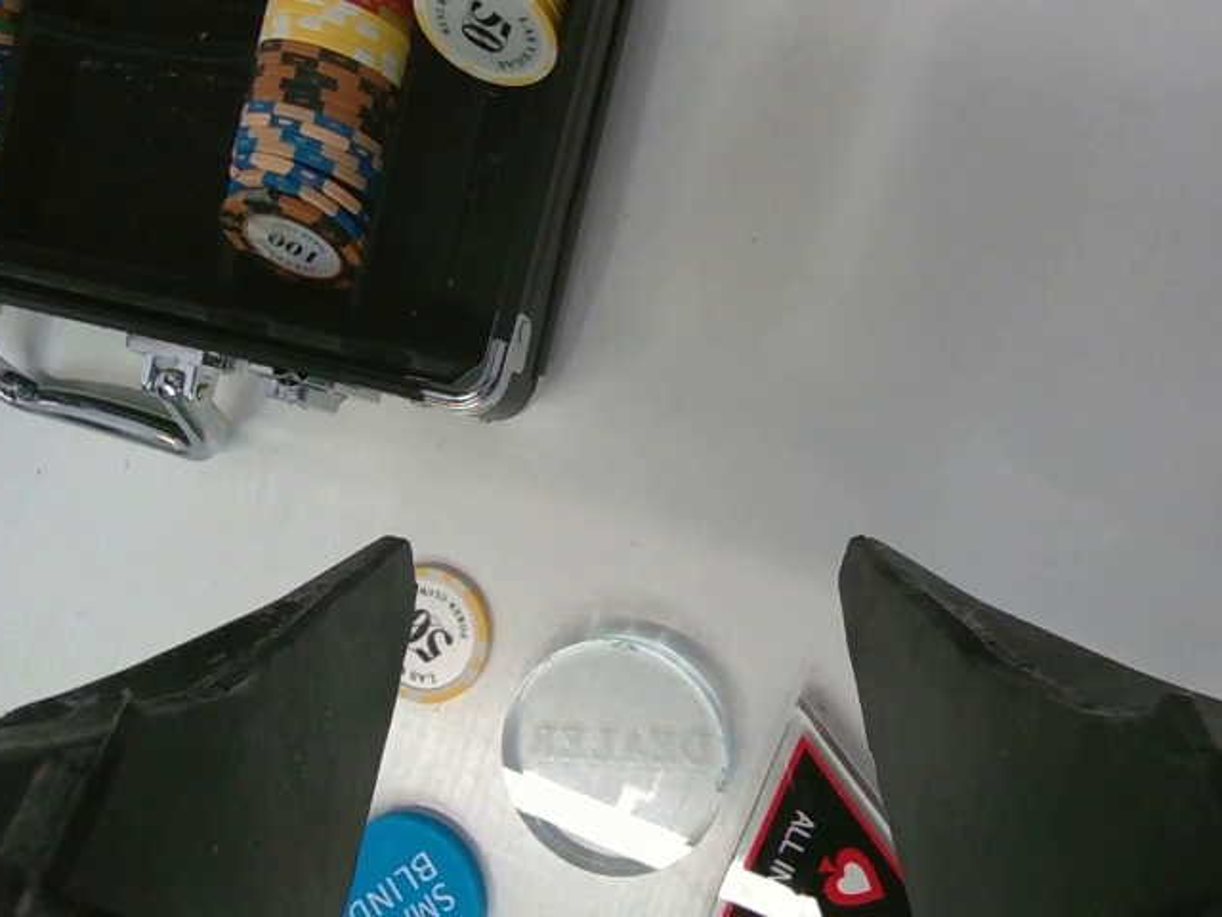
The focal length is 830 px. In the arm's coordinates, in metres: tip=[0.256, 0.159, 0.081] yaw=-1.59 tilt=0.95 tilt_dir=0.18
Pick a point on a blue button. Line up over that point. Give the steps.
Blue button: pixel (419, 879)
Spot straight below the gripper: (705, 530)
Error right in the picture ≈ -0.083 m
Error up in the picture ≈ -0.102 m
Picture right, in the arm's axes = (cos(yaw), sin(yaw)) = (cos(-1.59), sin(-1.59)) = (-0.019, -1.000)
Picture up, in the arm's axes = (-sin(yaw), cos(yaw)) = (1.000, -0.019)
Move = error right * picture right + error up * picture up = -0.083 * (-0.019, -1.000) + (-0.102) * (1.000, -0.019) = (-0.100, 0.085) m
New position = tip + move = (0.256, 0.159) + (-0.100, 0.085) = (0.156, 0.244) m
Length of the move = sqrt((-0.100)^2 + 0.085^2) = 0.131 m
Lined up before moving (within 0.02 m)? 0.131 >= 0.02, so no
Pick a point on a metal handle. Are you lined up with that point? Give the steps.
Metal handle: pixel (188, 425)
Spot straight below the gripper: (705, 530)
Error right in the picture ≈ -0.151 m
Error up in the picture ≈ 0.030 m
Picture right, in the arm's axes = (cos(yaw), sin(yaw)) = (cos(-1.59), sin(-1.59)) = (-0.019, -1.000)
Picture up, in the arm's axes = (-sin(yaw), cos(yaw)) = (1.000, -0.019)
Move = error right * picture right + error up * picture up = -0.151 * (-0.019, -1.000) + 0.030 * (1.000, -0.019) = (0.033, 0.150) m
New position = tip + move = (0.256, 0.159) + (0.033, 0.150) = (0.289, 0.309) m
Length of the move = sqrt(0.033^2 + 0.150^2) = 0.154 m
Lined up (within 0.02 m)? 0.154 >= 0.02, so no
